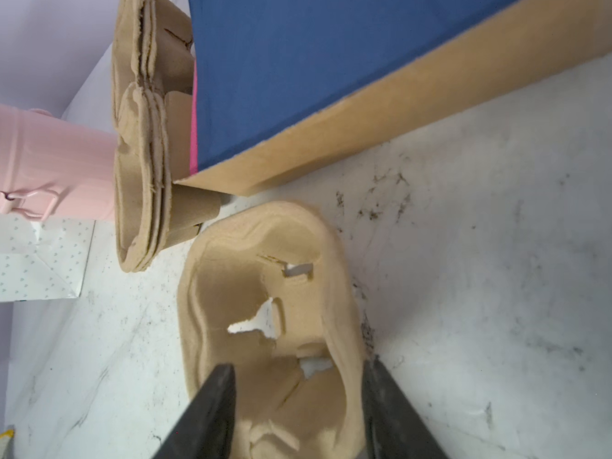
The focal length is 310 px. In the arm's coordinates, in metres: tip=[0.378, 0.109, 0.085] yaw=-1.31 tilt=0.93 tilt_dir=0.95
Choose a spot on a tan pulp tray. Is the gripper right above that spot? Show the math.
Tan pulp tray: pixel (265, 298)
Where the gripper would land: (386, 339)
Error right in the image ≈ -0.070 m
Error up in the image ≈ 0.014 m
Image right, in the arm's axes = (cos(yaw), sin(yaw)) = (cos(-1.31), sin(-1.31)) = (0.258, -0.966)
Image up, in the arm's axes = (-sin(yaw), cos(yaw)) = (0.966, 0.258)
Move = error right * image right + error up * image up = -0.070 * (0.258, -0.966) + 0.014 * (0.966, 0.258) = (-0.005, 0.071) m
Target = tip + move = (0.378, 0.109) + (-0.005, 0.071) = (0.373, 0.180) m
Distance to move = sqrt((-0.005)^2 + 0.071^2) = 0.071 m
Lined up (within 0.02 m)? 0.071 >= 0.02, so no
